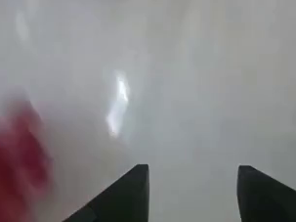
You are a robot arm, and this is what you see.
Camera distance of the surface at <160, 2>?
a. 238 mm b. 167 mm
a
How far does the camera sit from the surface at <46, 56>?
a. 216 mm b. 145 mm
a
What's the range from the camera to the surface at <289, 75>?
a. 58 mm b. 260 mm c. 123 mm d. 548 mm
b
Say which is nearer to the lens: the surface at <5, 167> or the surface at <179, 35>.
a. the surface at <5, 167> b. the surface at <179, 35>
a
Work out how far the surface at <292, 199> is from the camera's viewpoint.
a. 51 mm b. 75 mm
b
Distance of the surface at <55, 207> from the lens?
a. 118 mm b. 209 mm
b
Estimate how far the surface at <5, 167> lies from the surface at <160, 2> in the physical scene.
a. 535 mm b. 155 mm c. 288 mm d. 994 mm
b
